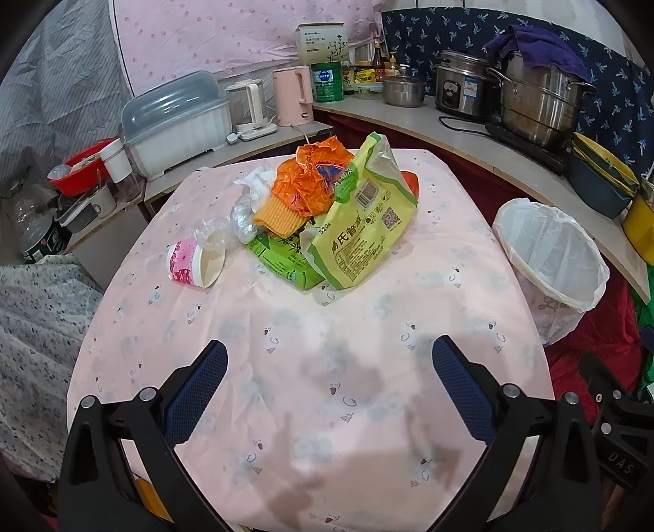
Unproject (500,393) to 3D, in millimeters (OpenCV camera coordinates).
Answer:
(58, 43, 62)

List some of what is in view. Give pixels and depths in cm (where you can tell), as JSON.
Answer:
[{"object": "pink tablecloth", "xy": [327, 368], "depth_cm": 23.1}, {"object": "orange wrapper", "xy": [311, 180], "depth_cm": 29.7}, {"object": "white-lined trash bin", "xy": [552, 262]}, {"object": "green packet", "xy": [282, 258], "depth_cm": 31.8}, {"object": "tipped pink paper cup", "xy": [192, 266], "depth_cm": 30.2}, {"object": "dish box", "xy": [176, 123], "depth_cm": 60.3}]

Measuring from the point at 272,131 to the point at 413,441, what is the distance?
0.95 m

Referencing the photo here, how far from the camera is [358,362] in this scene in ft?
0.76

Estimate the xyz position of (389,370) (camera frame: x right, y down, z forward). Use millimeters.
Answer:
(59, 101, 223)

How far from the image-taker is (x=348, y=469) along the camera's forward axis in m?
0.16

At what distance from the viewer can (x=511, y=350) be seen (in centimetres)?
21.1

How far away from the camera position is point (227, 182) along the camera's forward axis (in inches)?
21.04

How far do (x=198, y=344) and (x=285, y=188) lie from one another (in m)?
0.22

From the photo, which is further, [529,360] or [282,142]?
[282,142]

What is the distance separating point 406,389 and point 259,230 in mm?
260

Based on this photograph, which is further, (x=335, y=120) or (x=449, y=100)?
(x=335, y=120)

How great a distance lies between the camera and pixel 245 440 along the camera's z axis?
7.26 inches

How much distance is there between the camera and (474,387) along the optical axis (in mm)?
70

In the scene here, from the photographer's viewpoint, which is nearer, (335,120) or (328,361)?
(328,361)

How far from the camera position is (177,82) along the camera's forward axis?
1.900 feet

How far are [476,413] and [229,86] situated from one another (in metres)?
1.04

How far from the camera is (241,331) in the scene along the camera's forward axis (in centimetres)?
26.9
